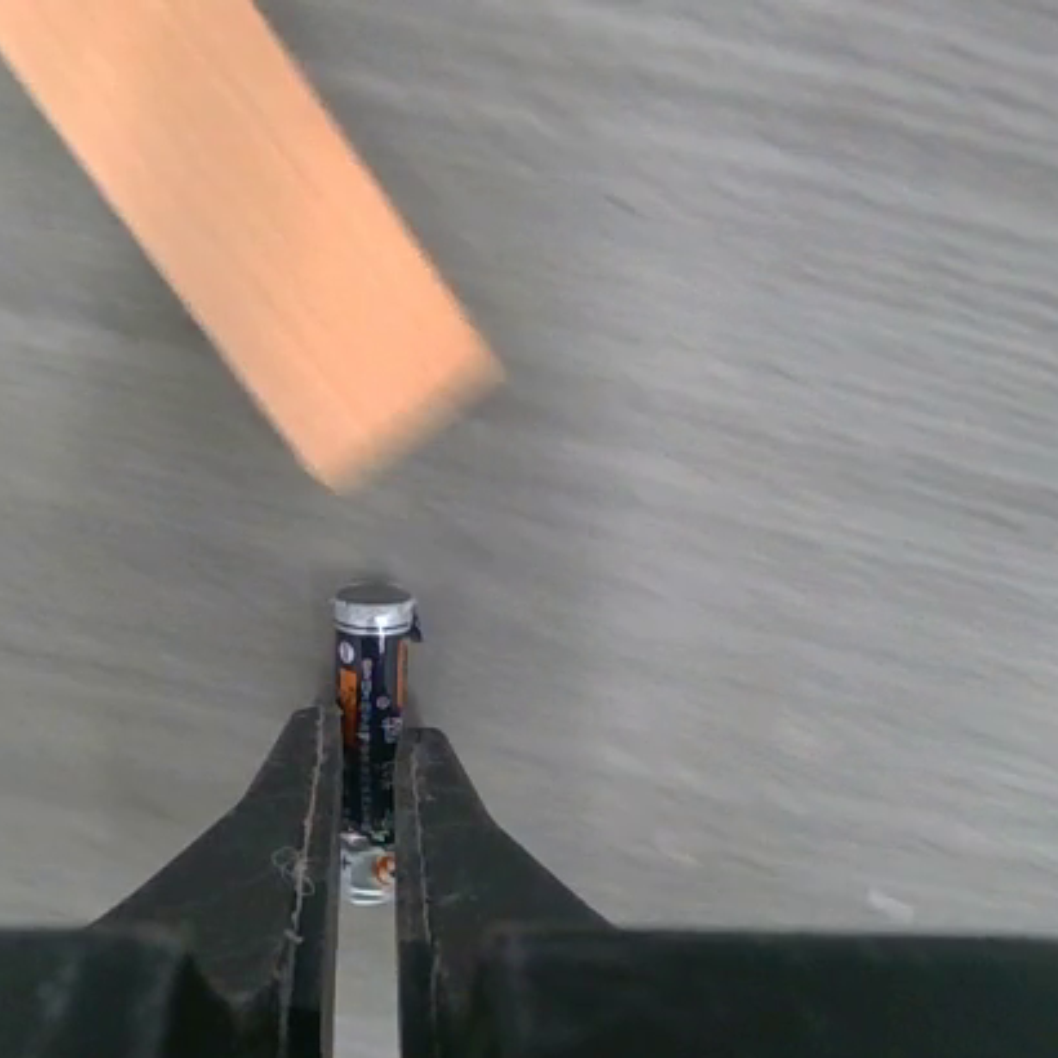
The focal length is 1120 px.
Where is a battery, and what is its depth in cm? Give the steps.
Pixel: (375, 607)
Edges: (375, 583), (383, 846)
Size in the image = sqrt((383 - 375)**2 + (846 - 583)**2) = 263 px
Real size ~ 3.3 cm
Depth = focal length * real size / size in the image = 1120 * 3.3 / 263 = 14.1 cm
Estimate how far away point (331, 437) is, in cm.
13.0
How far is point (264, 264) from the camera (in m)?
0.125
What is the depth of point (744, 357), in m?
0.142
